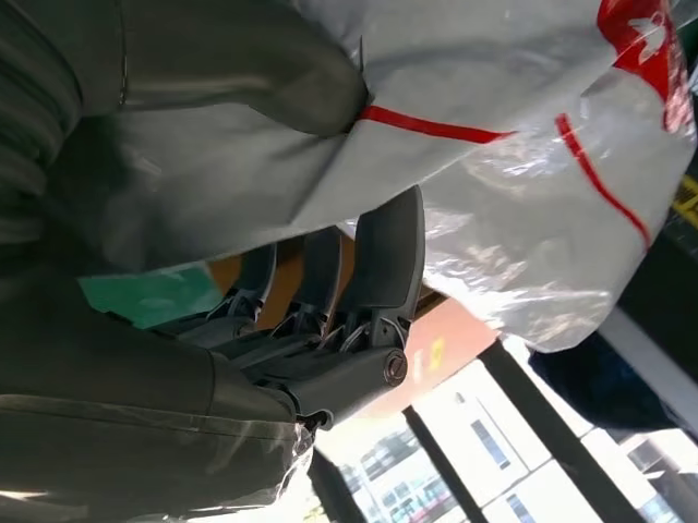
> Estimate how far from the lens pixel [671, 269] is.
Close to 24.7 centimetres.
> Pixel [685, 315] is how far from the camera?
About 23.7 centimetres from the camera.
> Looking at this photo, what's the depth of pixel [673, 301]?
That's 24.1 centimetres.
